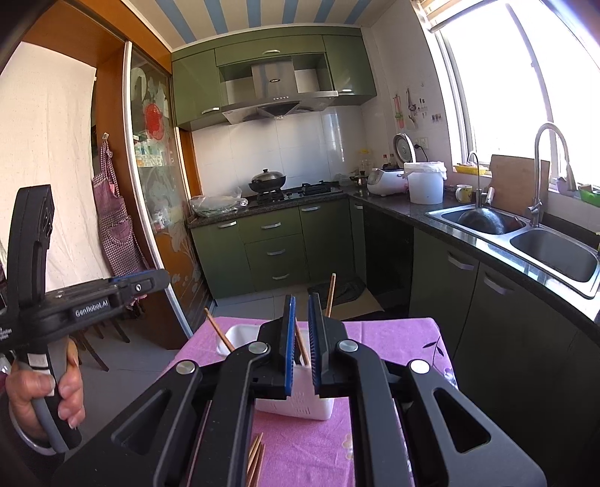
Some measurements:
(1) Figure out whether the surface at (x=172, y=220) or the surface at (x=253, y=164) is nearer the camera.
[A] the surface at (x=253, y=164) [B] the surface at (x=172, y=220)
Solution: B
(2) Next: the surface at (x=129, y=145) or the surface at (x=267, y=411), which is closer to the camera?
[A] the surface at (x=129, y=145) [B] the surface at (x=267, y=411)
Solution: B
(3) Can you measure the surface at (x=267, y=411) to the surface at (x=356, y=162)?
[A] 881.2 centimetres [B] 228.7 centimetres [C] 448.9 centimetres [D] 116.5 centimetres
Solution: B
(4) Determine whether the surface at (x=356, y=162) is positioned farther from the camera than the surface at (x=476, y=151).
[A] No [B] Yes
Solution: B
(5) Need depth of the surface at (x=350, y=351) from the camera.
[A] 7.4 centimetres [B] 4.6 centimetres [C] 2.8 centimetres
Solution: A
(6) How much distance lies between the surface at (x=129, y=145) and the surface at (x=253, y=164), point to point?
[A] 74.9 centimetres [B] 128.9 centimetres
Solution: B
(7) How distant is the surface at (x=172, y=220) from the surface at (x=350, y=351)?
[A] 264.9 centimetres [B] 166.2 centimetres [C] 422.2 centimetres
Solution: B
